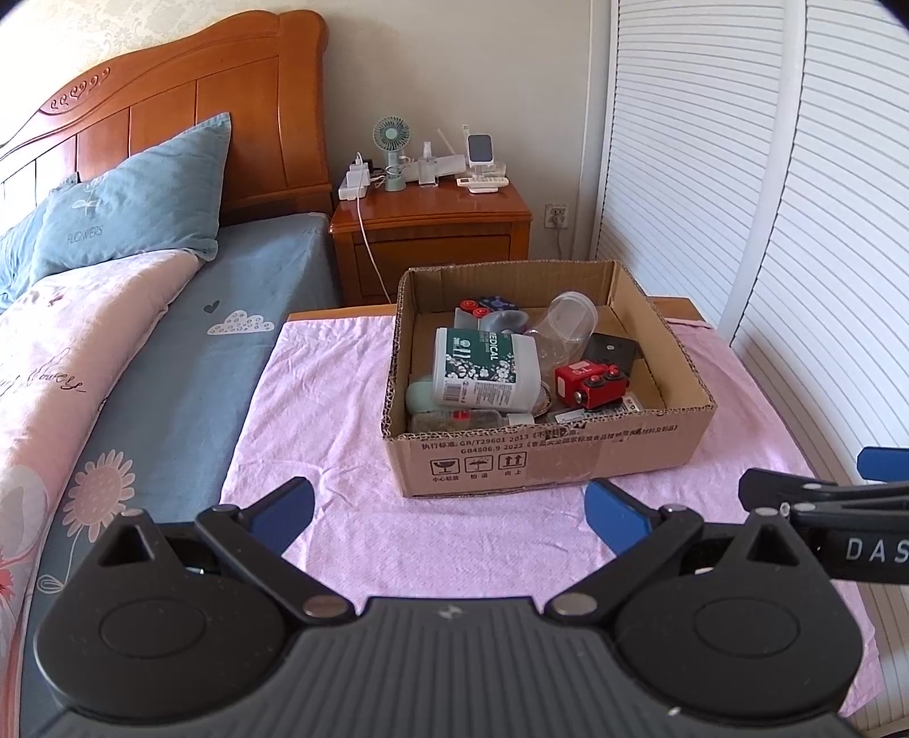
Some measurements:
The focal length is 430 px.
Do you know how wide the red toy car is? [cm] 6.4 cm
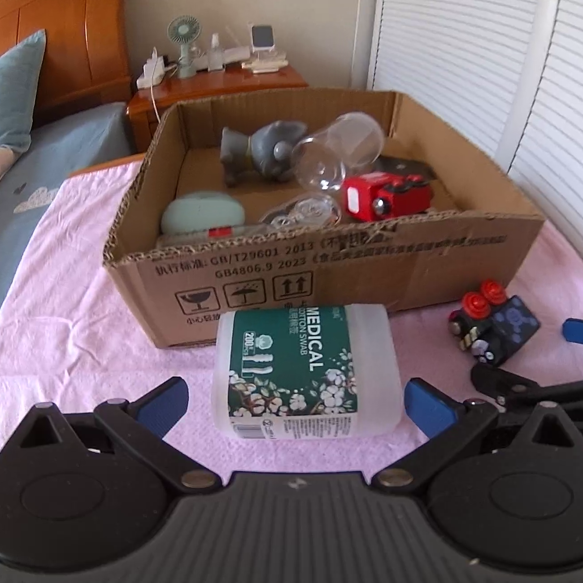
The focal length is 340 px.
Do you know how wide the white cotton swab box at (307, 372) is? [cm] 8.3 cm
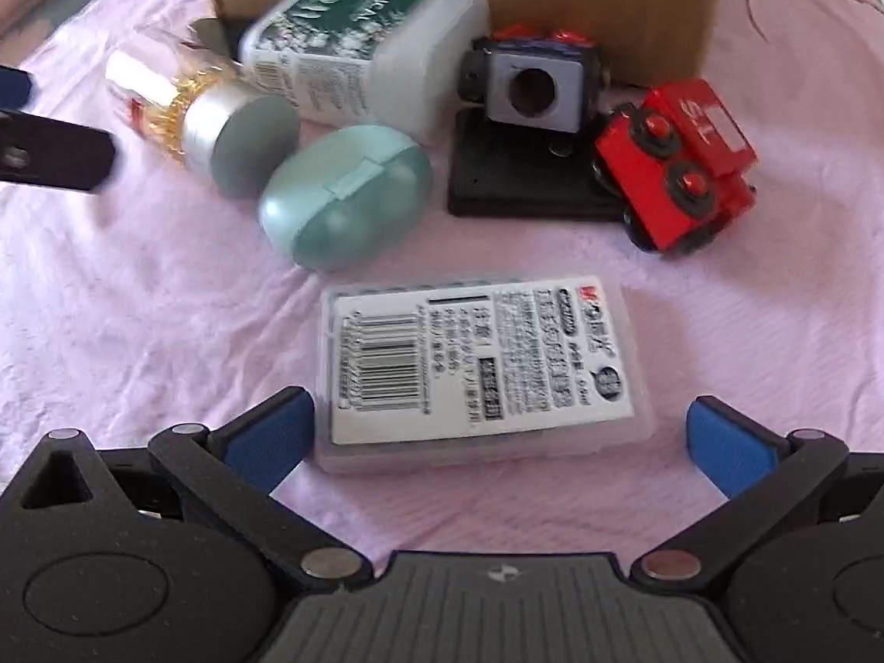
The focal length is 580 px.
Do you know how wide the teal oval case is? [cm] 5.7 cm
